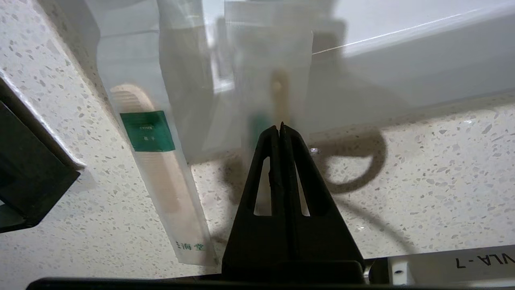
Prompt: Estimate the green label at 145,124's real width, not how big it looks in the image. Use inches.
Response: 1.1 inches.

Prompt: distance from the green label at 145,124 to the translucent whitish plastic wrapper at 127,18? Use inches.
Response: 2.4 inches.

